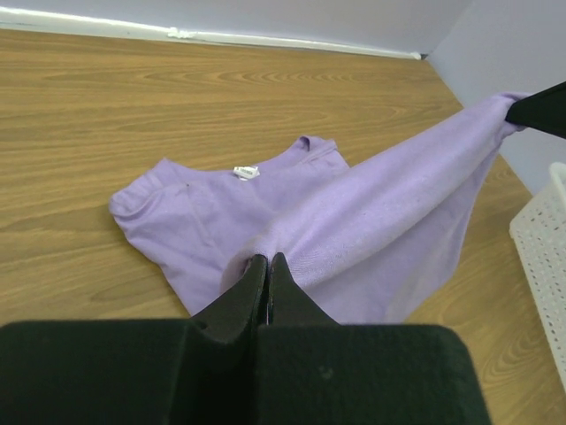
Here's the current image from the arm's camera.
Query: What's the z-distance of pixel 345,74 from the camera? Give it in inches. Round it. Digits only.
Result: 22
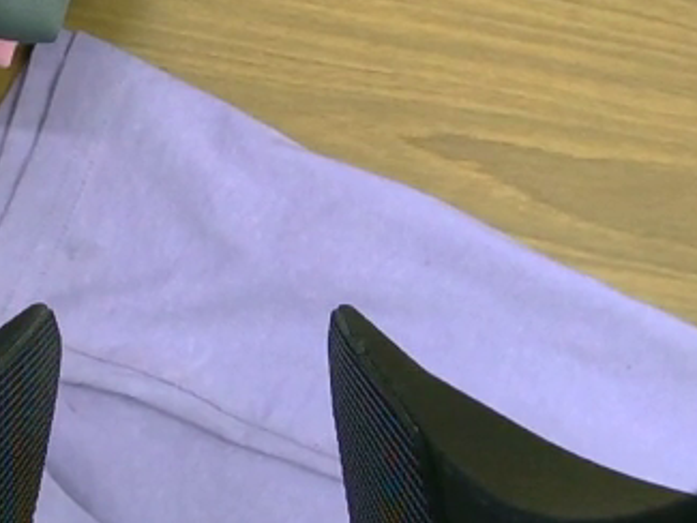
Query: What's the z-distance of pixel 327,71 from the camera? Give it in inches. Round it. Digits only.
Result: 12
